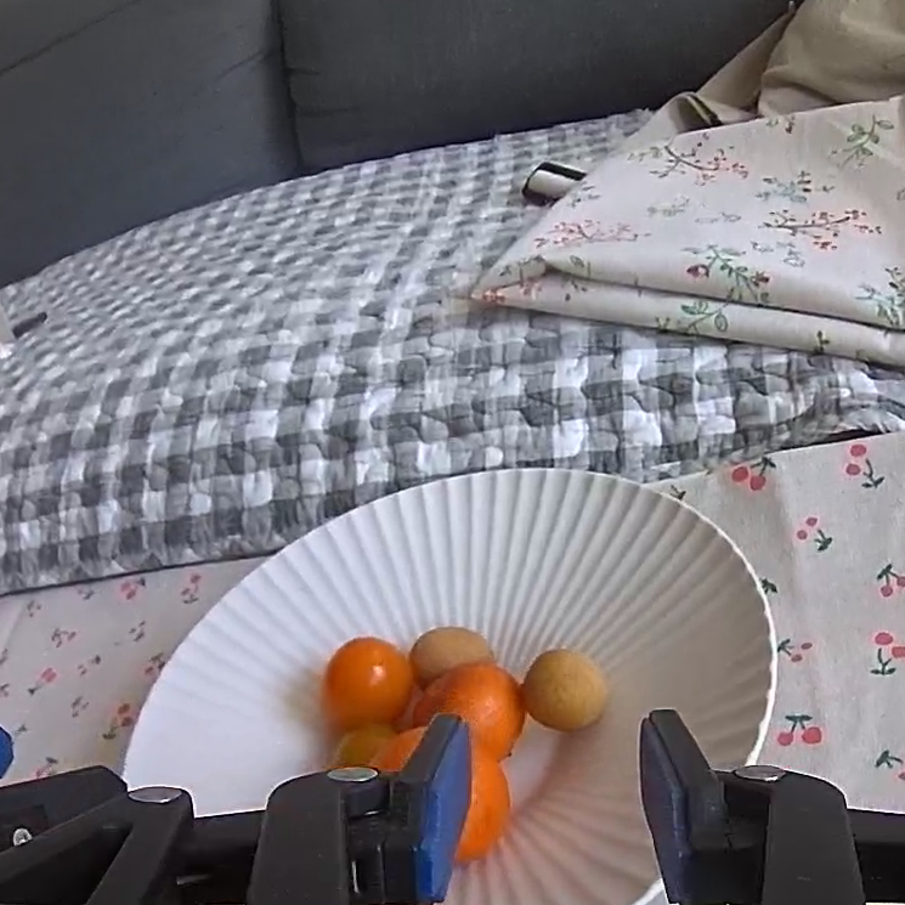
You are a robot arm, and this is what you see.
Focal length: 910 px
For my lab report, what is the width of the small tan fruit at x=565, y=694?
2.7cm
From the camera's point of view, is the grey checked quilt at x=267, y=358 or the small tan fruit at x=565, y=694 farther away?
the grey checked quilt
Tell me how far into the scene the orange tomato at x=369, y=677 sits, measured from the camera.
28.7cm
